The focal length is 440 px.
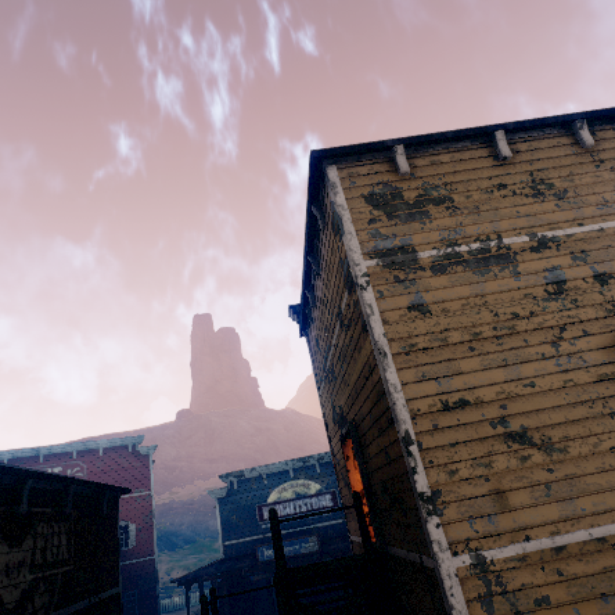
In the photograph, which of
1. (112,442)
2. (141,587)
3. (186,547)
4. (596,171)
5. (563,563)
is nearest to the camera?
(563,563)

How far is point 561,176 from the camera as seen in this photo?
25.0 ft

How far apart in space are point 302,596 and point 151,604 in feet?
78.2

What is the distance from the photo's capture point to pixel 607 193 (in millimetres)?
7526

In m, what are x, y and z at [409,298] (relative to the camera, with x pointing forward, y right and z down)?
(6.54, 1.47, -0.13)

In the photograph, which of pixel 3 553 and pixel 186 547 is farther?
pixel 186 547

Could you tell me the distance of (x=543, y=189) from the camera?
749 centimetres

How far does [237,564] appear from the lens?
24361mm

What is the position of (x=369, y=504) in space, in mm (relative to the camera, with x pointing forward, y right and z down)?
(8220, 1128, 3656)

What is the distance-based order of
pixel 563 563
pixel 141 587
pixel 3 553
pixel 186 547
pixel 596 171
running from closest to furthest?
pixel 563 563, pixel 3 553, pixel 596 171, pixel 141 587, pixel 186 547

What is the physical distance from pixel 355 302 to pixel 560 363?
2927 mm

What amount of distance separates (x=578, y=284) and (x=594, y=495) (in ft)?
9.62

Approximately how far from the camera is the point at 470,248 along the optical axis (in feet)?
22.8

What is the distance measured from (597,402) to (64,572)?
8.95m

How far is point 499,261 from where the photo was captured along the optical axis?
6.87m

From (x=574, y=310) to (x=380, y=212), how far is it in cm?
314

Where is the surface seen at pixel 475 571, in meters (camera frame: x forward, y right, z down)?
(5.07, 1.89, 2.98)

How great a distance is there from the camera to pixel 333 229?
7.80m

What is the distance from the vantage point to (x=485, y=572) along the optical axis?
5.07 metres

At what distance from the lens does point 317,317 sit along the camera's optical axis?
37.6ft

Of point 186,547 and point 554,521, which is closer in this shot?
point 554,521

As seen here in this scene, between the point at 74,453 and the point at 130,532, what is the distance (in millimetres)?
6518

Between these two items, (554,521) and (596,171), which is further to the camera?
(596,171)
